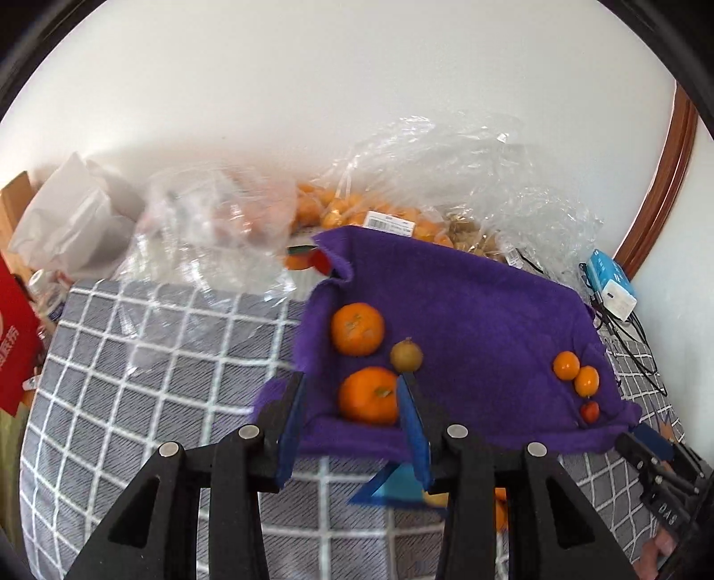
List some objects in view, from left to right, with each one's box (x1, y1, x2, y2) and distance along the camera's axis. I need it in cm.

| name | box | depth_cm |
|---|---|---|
| clear plastic bag | [117, 164, 296, 356] | 22.3 |
| purple towel | [293, 226, 641, 461] | 24.9 |
| orange fruit | [296, 194, 323, 227] | 31.8 |
| clear plastic bag | [313, 115, 602, 291] | 32.5 |
| orange fruit | [320, 211, 344, 229] | 31.1 |
| orange fruit | [331, 302, 385, 356] | 19.5 |
| orange fruit | [338, 367, 399, 426] | 15.6 |
| orange fruit | [347, 211, 367, 227] | 30.9 |
| brown round fruit | [390, 338, 423, 373] | 19.6 |
| orange fruit | [412, 220, 440, 242] | 30.8 |
| orange fruit | [552, 351, 580, 381] | 21.1 |

